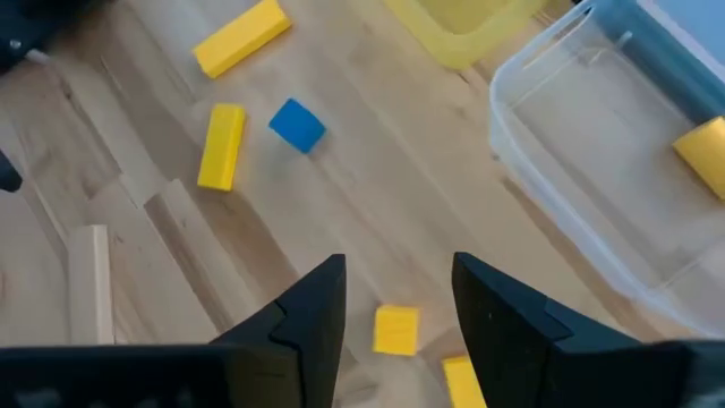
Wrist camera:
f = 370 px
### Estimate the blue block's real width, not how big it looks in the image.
About 1.5 in.

